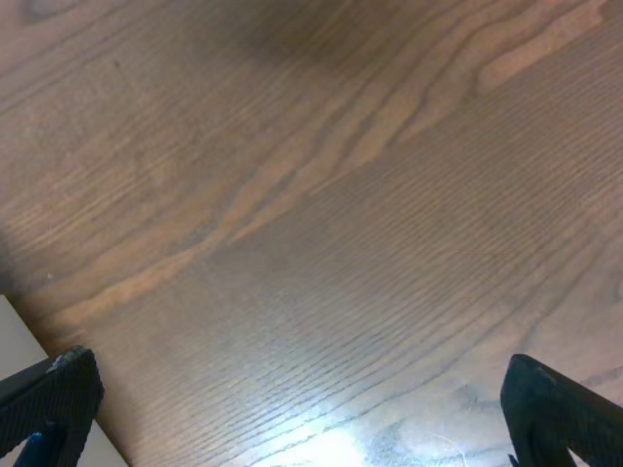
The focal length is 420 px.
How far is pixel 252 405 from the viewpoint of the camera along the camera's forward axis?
329 millimetres

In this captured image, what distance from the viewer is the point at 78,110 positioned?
0.340 metres

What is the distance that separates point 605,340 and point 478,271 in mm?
102

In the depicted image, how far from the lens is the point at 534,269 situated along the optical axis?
0.315m

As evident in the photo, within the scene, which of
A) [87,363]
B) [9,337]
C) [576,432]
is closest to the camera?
[576,432]

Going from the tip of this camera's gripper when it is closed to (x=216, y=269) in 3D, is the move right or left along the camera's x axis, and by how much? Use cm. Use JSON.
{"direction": "left", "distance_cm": 7.2}

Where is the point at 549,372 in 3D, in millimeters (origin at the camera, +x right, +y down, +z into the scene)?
(45, 27, 82)

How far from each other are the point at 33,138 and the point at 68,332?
0.166 m

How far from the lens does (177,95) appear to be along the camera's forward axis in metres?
0.334

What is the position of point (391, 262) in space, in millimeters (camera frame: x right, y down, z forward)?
(60, 22, 322)

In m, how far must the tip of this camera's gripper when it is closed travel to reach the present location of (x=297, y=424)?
0.259

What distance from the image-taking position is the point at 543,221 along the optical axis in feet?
1.034

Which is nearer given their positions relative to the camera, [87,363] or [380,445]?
[87,363]

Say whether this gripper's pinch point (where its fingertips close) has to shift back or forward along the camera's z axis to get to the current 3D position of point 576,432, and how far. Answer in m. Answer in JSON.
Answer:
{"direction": "back", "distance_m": 0.023}

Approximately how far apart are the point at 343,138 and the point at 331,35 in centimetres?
8.1

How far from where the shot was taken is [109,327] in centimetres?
33.8

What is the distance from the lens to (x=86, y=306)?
1.112 feet

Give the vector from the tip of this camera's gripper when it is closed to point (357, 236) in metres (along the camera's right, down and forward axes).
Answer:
(0.039, -0.032, 0.229)

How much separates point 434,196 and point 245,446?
244mm

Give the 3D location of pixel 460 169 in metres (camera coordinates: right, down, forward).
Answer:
(0.111, -0.048, 0.319)

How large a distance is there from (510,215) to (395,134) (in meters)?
0.105

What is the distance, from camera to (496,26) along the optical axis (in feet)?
1.043

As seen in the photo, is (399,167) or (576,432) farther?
(399,167)

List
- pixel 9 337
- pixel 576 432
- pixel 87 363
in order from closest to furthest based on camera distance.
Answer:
pixel 576 432 < pixel 87 363 < pixel 9 337

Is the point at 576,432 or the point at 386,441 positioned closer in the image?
the point at 576,432

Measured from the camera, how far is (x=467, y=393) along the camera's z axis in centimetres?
31.8

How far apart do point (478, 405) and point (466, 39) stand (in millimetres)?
274
